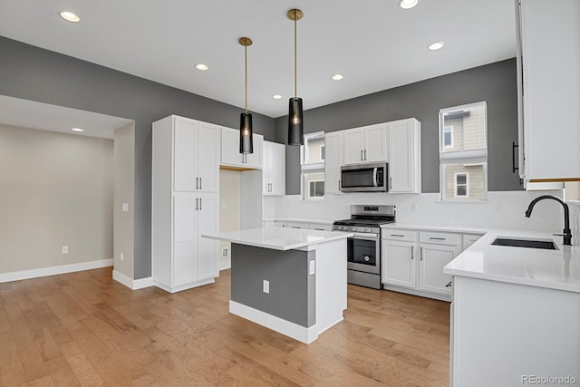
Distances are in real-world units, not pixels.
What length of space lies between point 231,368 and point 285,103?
438 cm

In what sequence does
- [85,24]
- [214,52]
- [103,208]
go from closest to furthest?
1. [85,24]
2. [214,52]
3. [103,208]

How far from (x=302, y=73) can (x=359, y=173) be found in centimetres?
170

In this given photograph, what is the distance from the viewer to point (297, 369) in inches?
87.5

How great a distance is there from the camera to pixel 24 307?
11.3ft

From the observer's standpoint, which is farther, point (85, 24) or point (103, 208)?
point (103, 208)

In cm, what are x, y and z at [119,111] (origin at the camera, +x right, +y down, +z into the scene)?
(-234, -113, 410)

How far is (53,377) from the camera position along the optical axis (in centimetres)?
214

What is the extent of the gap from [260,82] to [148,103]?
66.3 inches

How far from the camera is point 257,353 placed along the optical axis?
246cm

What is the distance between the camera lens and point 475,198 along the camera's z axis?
13.2 ft

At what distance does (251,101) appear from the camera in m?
5.38

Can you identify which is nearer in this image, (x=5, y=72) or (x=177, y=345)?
(x=177, y=345)

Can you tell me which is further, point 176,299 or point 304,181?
point 304,181

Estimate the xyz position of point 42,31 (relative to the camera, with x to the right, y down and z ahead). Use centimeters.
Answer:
(-256, -167, 309)

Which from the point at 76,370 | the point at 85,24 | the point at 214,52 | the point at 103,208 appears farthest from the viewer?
the point at 103,208

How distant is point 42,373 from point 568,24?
3849 mm

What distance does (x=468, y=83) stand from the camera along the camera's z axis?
400cm

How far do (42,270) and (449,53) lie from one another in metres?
6.70

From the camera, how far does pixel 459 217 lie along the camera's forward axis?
4.06m

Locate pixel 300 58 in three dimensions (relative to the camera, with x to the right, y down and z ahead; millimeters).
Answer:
(130, -1685, 3734)

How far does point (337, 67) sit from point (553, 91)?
114 inches

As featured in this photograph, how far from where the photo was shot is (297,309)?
272cm
